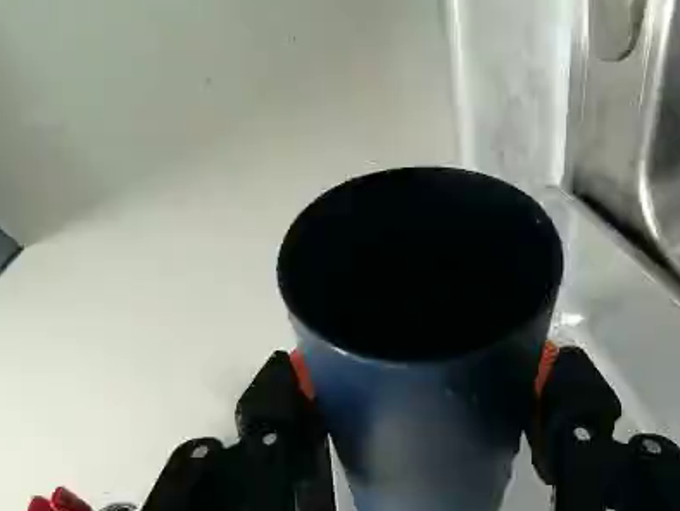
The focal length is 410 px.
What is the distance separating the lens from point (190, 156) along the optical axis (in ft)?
1.333

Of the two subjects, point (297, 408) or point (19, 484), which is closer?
point (297, 408)

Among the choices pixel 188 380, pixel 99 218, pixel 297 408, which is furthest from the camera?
pixel 188 380

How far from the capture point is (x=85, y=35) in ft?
1.145

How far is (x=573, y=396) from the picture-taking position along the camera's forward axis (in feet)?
0.369

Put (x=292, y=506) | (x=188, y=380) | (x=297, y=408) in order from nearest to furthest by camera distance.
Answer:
(x=292, y=506) → (x=297, y=408) → (x=188, y=380)

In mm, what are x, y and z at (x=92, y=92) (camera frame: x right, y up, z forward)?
(-192, 129, 372)

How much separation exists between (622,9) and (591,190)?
15.1cm

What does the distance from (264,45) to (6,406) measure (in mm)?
513

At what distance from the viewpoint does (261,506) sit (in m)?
0.109

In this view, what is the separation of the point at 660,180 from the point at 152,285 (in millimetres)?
488

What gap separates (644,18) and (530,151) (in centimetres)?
16.7

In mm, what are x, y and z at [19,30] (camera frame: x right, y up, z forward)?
(-228, 163, 346)

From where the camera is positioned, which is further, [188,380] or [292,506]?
[188,380]

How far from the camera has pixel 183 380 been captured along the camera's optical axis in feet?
1.869

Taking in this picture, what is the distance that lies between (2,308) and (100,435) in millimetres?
224

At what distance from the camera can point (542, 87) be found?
0.356m

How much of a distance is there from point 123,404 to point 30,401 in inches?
3.69

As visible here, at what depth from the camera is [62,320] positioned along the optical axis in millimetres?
497

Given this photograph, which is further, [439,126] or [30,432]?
[30,432]

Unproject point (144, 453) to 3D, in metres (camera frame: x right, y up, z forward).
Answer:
(-0.268, -0.278, 0.641)

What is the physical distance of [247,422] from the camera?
0.418ft

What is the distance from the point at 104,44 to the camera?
353mm
